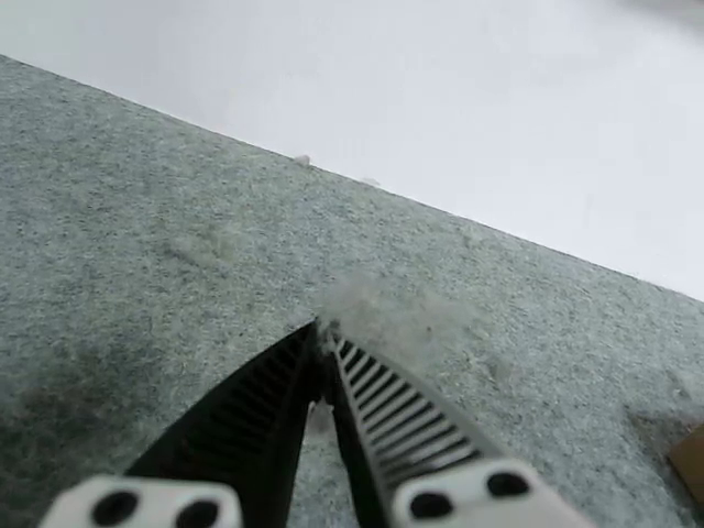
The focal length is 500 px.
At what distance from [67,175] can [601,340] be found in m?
0.379

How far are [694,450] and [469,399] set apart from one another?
12.8 centimetres

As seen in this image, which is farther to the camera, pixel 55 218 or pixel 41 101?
pixel 41 101

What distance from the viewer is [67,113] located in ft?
1.190

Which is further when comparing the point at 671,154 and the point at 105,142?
the point at 671,154

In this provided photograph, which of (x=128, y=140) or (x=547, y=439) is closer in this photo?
(x=547, y=439)

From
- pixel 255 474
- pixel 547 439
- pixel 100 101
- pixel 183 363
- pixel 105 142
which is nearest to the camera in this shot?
pixel 255 474

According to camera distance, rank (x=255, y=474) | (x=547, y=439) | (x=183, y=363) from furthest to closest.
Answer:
(x=547, y=439) > (x=183, y=363) > (x=255, y=474)

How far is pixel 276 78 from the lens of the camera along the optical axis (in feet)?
1.281

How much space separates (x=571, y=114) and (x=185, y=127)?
12.13 inches

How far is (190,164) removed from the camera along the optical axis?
14.26 inches

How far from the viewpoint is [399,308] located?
31.2cm

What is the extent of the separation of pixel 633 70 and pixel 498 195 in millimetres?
132

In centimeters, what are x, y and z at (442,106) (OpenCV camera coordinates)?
(7.3, -12.6, 39.3)

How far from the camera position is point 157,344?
229 millimetres

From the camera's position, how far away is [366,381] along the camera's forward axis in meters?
0.109

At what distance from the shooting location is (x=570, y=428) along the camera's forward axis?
0.915 ft

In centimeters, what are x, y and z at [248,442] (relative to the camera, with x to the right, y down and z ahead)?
(-1.9, 3.2, 8.9)

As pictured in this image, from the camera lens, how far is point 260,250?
31.1cm

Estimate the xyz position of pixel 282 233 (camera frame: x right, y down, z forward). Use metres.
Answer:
(-0.046, -0.022, 0.333)

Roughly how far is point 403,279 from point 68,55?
320 millimetres

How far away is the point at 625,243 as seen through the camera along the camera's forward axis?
455mm

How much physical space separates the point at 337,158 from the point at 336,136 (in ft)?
0.064
